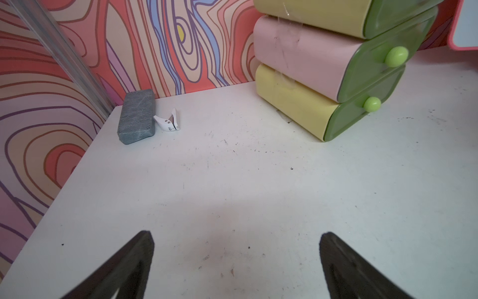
- TCP centering move for the drawer knob at x=397, y=56: 203 millimetres right, then 88 millimetres up.
- the grey block at x=137, y=121 left-right relation to gripper: Left.
- left/right shift for the white clip at x=168, y=125: 151 millimetres left.
